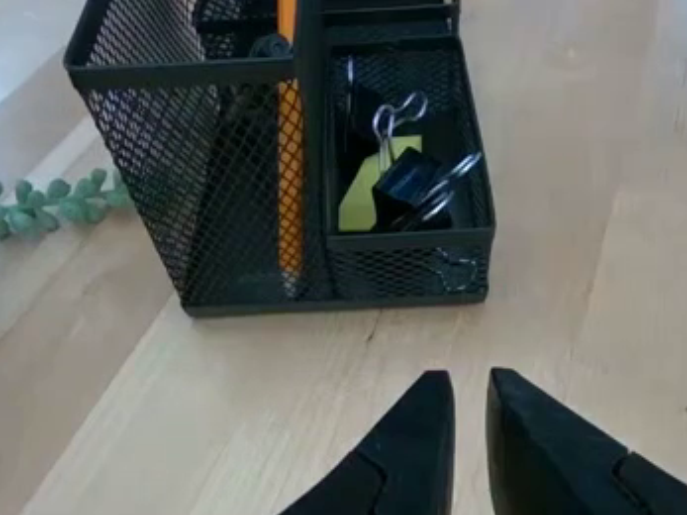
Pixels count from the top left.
Prompt: distance camera pixel 256,288
Response: 8.6 inches.

Prompt: In this picture, how far from the camera is pixel 648,28?
Response: 12.3 inches.

Prompt: Which one is less deep in the scene, pixel 468,60 or pixel 226,309?
Response: Pixel 226,309.

